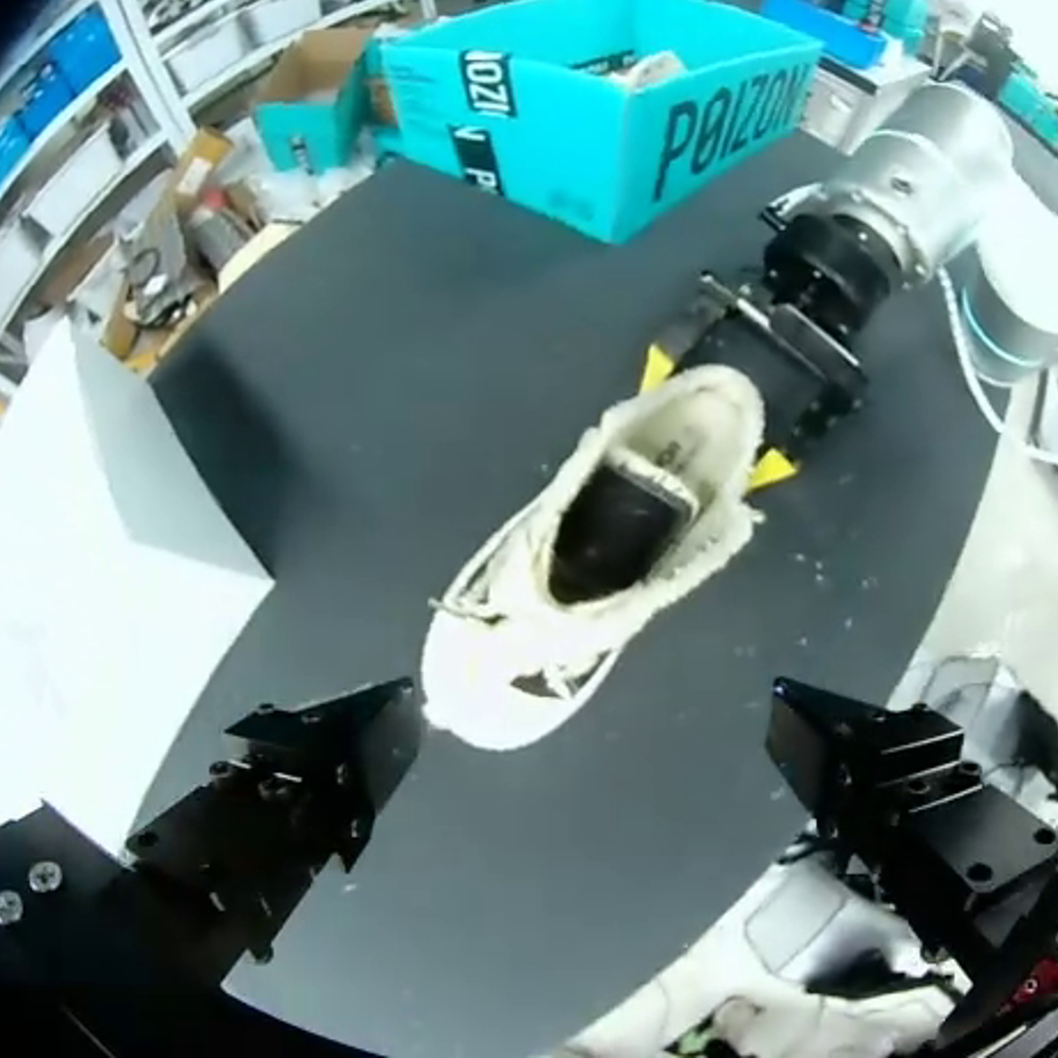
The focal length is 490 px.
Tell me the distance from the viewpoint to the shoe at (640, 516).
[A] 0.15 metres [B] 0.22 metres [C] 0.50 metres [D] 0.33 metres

B

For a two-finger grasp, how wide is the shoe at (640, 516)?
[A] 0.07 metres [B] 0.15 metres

A

